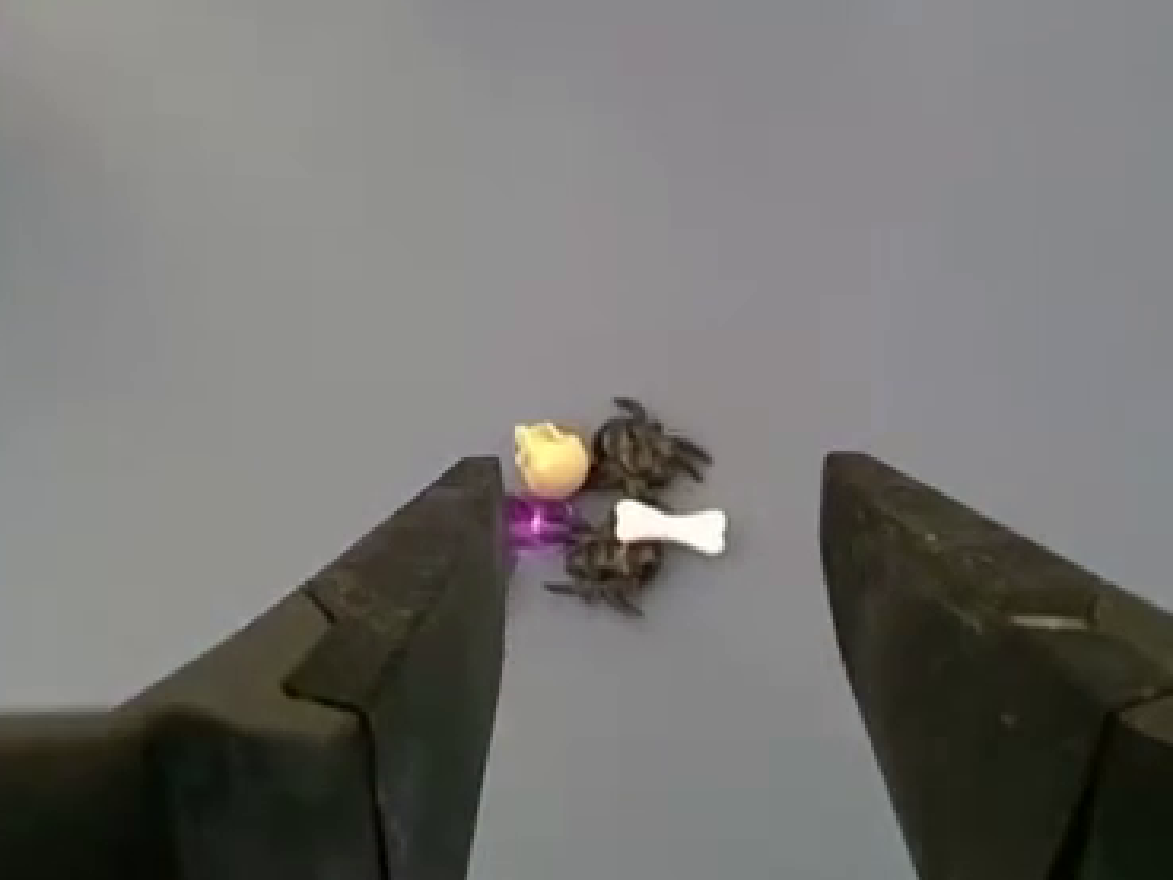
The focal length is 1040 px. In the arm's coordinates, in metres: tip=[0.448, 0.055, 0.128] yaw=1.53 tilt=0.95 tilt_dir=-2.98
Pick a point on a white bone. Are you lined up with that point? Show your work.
White bone: pixel (669, 532)
Spot straight below the gripper: (787, 743)
Gap right in the picture ≈ -0.020 m
Gap up in the picture ≈ 0.045 m
Picture right, in the arm's axes = (cos(yaw), sin(yaw)) = (cos(1.53), sin(1.53)) = (0.041, 0.999)
Picture up, in the arm's axes = (-sin(yaw), cos(yaw)) = (-0.999, 0.041)
Move = gap right × picture right + gap up × picture up = -0.020 × (0.041, 0.999) + 0.045 × (-0.999, 0.041) = (-0.046, -0.018) m
Target = tip + move = (0.448, 0.055) + (-0.046, -0.018) = (0.402, 0.037) m
Length of the move = √((-0.046)² + (-0.018)²) = 0.049 m
Lined up (within 0.02 m)? 0.049 ≥ 0.02, so no
